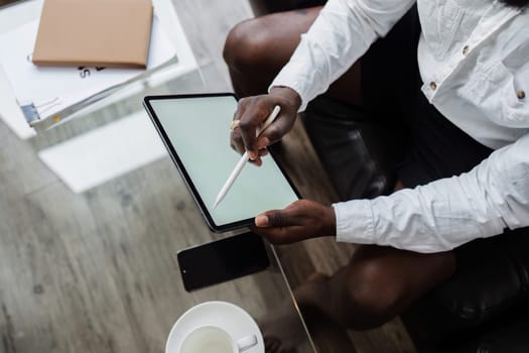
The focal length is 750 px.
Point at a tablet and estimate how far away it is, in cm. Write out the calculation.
Pixel: (216, 159)
Opposite edges: (163, 97), (260, 212)
Span in the image = √((260 - 163)² + (212 - 97)²) = 150 px
Actual span ≈ 23.9 cm
Depth = focal length × actual span / span in the image = 750 × 23.9 / 150 = 119.5 cm
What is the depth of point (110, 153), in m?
1.317
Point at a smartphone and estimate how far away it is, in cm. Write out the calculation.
Pixel: (222, 260)
Opposite edges: (180, 272), (265, 248)
Span in the image = √((265 - 180)² + (272 - 248)²) = 88 px
Actual span ≈ 14.4 cm
Depth = focal length × actual span / span in the image = 750 × 14.4 / 88 = 122.7 cm
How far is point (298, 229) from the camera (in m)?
1.152
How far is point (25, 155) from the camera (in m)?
1.322
